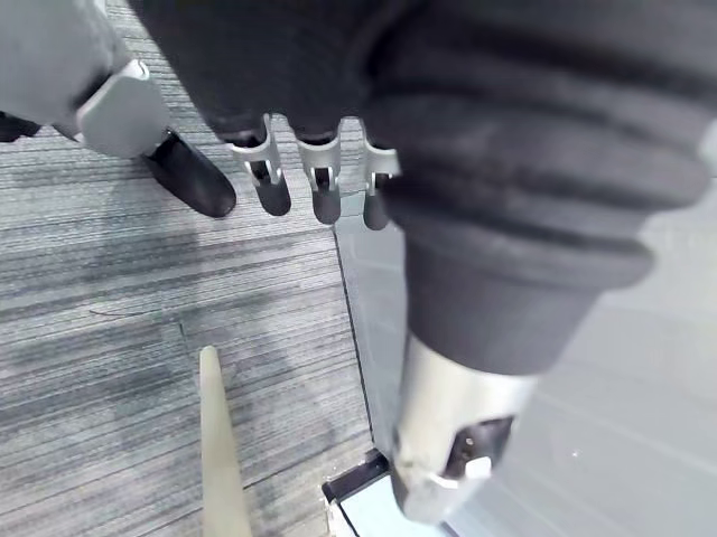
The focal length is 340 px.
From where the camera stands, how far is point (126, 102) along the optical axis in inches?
10.06

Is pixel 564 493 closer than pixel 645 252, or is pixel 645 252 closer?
pixel 645 252

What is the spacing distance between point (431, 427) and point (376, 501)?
654 millimetres

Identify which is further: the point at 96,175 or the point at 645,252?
the point at 96,175

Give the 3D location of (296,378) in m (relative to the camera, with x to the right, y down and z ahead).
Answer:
(-0.122, 0.169, 0.576)

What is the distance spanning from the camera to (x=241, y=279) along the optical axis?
523mm

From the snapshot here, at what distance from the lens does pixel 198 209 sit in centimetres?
47.9

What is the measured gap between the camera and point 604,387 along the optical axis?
201 mm

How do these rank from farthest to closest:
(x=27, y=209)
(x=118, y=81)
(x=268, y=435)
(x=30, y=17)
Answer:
1. (x=268, y=435)
2. (x=27, y=209)
3. (x=118, y=81)
4. (x=30, y=17)

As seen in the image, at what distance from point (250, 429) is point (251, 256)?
28.0cm

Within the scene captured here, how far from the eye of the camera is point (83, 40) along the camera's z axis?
0.192 m

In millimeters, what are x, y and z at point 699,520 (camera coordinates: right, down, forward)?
(171, 124, 169)

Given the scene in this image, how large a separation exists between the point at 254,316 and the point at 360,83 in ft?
1.714

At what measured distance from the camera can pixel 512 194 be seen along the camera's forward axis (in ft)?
0.109

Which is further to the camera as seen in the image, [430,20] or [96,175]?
[96,175]

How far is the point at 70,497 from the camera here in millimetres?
460

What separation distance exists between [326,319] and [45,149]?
1.445ft

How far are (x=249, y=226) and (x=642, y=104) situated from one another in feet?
1.745

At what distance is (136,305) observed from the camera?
47.1 cm

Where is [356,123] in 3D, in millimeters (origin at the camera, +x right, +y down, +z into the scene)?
(-18, -262, 565)

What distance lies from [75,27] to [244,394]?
0.483 metres

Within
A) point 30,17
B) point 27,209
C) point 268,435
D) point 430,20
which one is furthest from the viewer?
point 268,435

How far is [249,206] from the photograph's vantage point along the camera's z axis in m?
0.520
